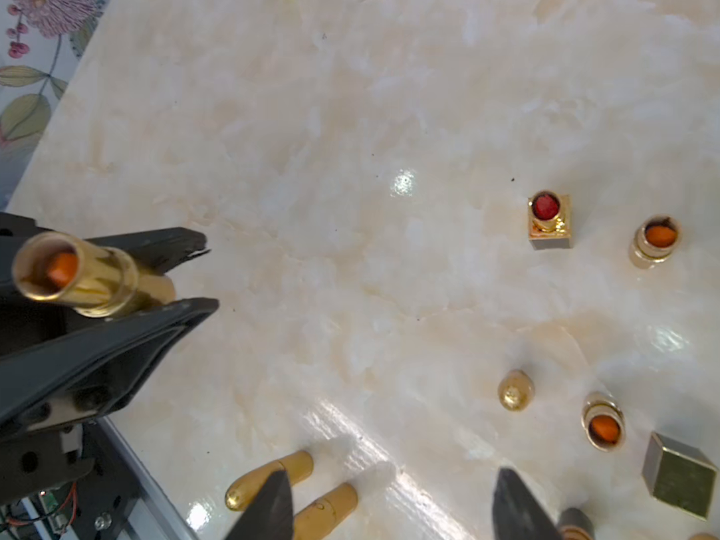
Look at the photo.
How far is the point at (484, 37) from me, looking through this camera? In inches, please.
12.0

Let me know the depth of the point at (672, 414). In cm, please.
23.1

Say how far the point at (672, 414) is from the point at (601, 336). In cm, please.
5.0

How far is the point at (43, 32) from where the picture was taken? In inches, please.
21.2

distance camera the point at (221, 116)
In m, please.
0.413

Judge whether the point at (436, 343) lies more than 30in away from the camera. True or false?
False

